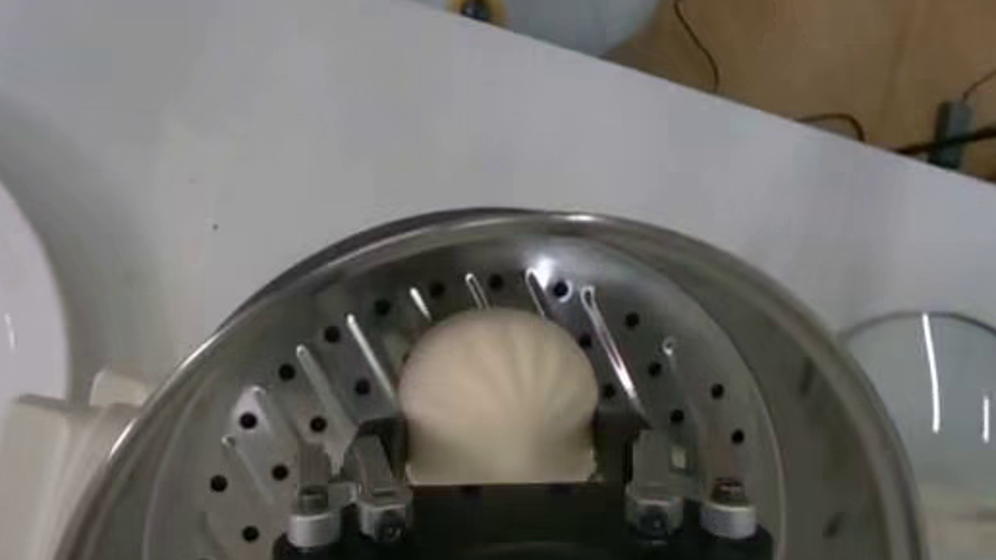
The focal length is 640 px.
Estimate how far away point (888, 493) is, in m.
0.225
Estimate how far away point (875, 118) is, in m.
1.293
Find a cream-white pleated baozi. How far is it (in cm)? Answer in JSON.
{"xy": [497, 394], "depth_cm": 23.0}
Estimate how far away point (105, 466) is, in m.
0.169
